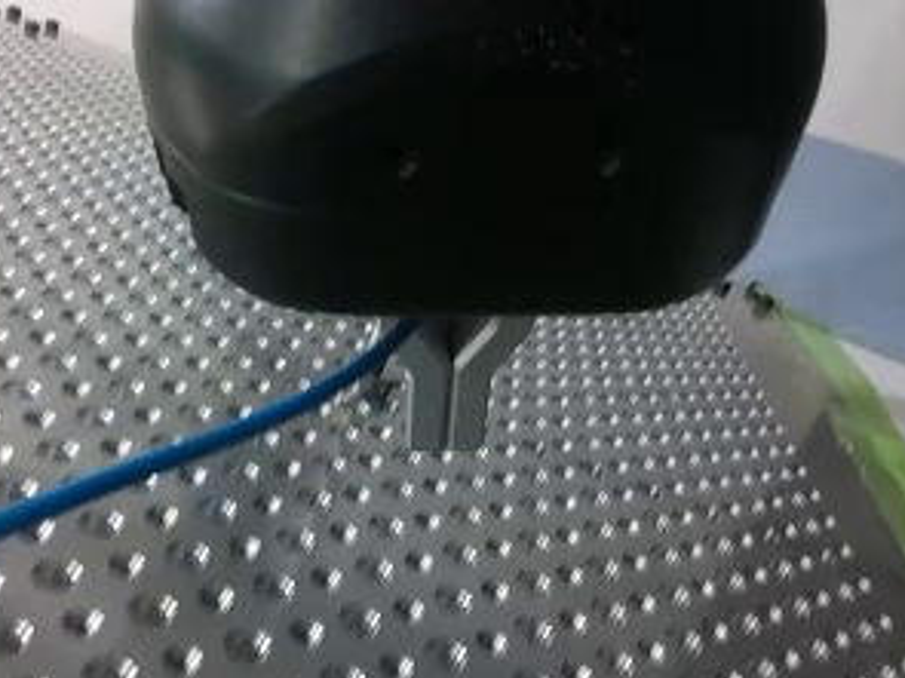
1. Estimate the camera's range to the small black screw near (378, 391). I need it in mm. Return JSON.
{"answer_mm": 305}
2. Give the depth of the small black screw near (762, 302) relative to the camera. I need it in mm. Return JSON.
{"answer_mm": 627}
